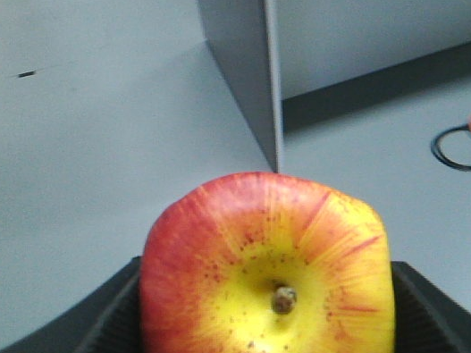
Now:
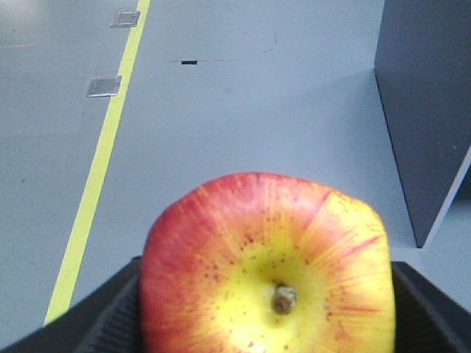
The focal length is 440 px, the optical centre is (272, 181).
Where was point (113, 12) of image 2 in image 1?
out of view
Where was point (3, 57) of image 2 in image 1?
out of view
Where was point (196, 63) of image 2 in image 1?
[33, 73]
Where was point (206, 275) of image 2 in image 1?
moved
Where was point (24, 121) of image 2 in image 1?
out of view
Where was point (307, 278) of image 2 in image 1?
moved
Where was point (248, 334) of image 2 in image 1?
moved
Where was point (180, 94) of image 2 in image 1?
[25, 104]
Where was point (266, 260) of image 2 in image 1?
moved
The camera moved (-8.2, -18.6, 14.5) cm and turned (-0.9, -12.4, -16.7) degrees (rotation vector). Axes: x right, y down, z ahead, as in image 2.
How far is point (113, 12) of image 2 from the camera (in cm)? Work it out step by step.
Same point in image 1: out of view, so can't triangulate
Depth by eye ≈ 200.2 cm
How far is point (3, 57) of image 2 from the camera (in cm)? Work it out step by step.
Same point in image 1: out of view, so can't triangulate
Depth by eye ≈ 184.2 cm
